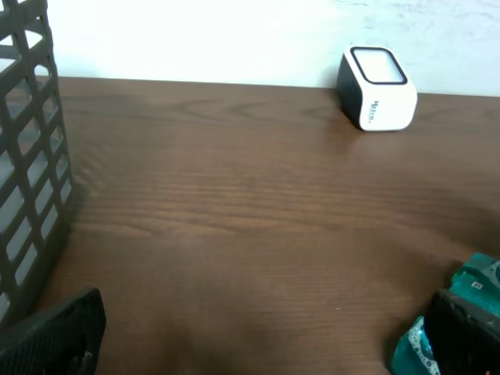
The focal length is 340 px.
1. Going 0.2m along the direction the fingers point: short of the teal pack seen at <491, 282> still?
no
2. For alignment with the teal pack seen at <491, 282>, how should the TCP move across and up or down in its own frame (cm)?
14.6cm right, 7.5cm down.
